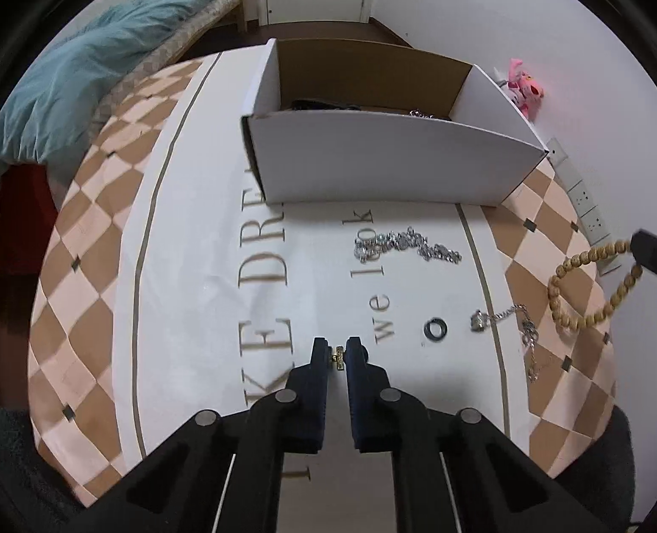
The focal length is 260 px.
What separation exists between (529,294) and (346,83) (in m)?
0.224

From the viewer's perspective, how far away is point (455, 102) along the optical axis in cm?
19.6

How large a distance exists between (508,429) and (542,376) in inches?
1.85

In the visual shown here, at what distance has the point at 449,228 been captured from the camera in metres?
0.162

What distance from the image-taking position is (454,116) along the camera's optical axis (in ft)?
0.669

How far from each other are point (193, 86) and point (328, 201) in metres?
0.252

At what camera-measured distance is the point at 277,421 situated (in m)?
0.065

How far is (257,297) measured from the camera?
0.451 feet

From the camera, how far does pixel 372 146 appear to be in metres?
0.119

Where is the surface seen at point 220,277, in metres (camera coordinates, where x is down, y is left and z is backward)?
(0.006, 0.062, -0.141)

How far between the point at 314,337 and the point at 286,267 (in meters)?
0.042

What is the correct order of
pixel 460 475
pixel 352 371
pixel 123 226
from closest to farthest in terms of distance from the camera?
1. pixel 460 475
2. pixel 352 371
3. pixel 123 226

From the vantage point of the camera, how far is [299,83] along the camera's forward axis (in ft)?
0.591

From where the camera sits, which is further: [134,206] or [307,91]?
[307,91]

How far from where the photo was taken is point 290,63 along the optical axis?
0.530 feet

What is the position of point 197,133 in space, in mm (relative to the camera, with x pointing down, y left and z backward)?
(-120, 117, -189)

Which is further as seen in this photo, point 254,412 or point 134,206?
point 134,206

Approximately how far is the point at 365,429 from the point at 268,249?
0.111 metres

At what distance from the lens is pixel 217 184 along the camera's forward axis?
167mm

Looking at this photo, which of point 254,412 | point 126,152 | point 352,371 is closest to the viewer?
point 254,412

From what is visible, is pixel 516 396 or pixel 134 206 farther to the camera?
pixel 134 206

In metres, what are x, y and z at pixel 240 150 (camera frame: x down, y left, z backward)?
(-0.091, 0.068, -0.180)

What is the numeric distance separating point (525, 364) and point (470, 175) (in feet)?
0.428
